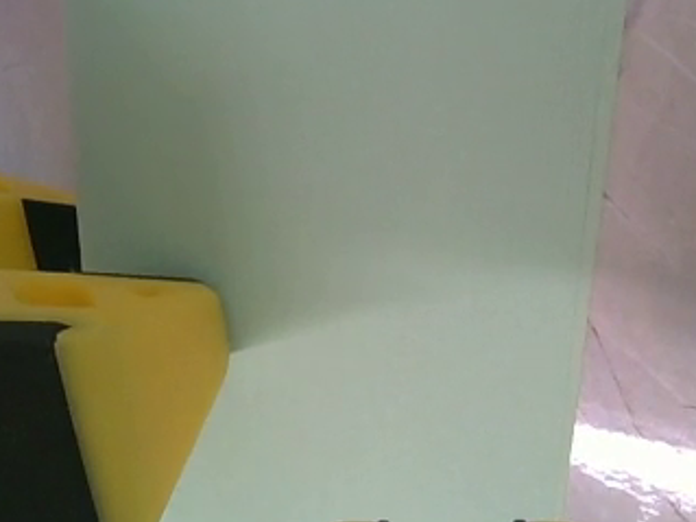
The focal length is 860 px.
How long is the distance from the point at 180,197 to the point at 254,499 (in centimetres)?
5.9

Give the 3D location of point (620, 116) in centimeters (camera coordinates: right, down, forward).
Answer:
(3.6, -1.9, 10.9)

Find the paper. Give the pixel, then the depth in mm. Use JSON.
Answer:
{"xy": [339, 42], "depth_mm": 129}

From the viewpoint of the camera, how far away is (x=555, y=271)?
0.121 m

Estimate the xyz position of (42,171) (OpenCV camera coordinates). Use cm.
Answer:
(-6.5, -1.9, 19.1)

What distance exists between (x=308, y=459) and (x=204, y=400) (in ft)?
0.097

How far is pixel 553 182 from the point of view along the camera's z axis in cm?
11.8

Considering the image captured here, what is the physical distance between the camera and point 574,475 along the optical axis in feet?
0.420

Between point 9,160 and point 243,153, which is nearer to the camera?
point 243,153

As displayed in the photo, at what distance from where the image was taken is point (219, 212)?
143 mm

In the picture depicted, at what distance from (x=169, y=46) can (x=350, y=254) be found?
43 millimetres

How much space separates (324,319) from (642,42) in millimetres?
68

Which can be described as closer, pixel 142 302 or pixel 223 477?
pixel 142 302

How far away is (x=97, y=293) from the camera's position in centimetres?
12.0

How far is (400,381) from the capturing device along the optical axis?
14.1 cm

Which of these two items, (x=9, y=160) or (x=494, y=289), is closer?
(x=494, y=289)

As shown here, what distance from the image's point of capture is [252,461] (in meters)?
0.160

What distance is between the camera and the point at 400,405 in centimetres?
14.3
